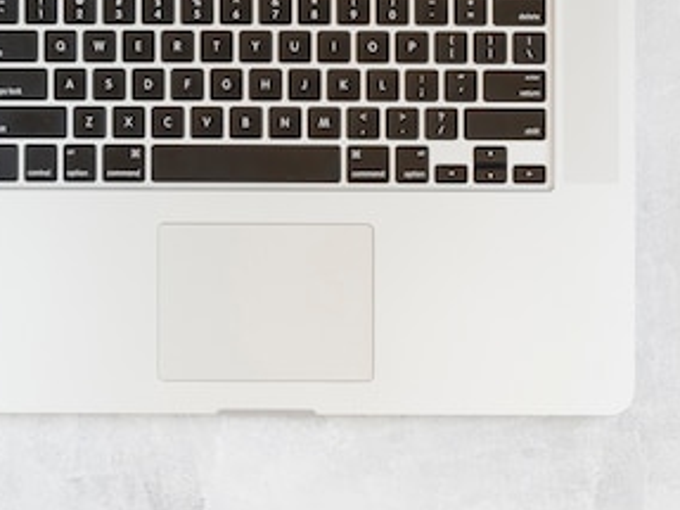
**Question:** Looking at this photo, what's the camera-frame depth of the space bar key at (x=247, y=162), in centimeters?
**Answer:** Roughly 113.8 cm from the viewpoint.

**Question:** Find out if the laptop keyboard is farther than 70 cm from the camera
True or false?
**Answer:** true

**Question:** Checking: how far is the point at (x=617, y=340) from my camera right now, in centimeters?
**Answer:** 114.1 cm.

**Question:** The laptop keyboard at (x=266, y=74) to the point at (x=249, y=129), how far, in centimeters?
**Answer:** Estimated: 2.8 cm.

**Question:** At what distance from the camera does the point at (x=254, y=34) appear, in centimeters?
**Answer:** 114.3 cm, roughly.

